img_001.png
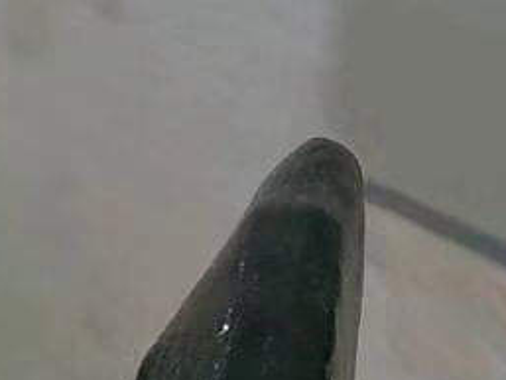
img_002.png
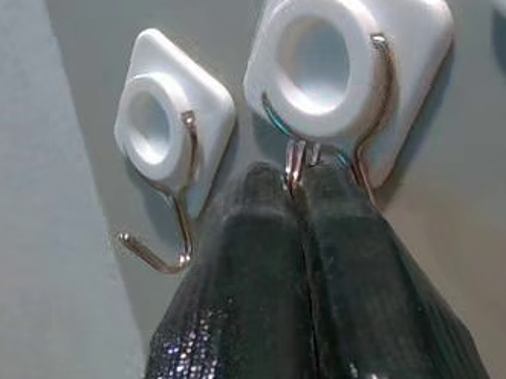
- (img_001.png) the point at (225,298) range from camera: 6.8 centimeters
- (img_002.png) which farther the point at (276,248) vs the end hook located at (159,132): the end hook located at (159,132)
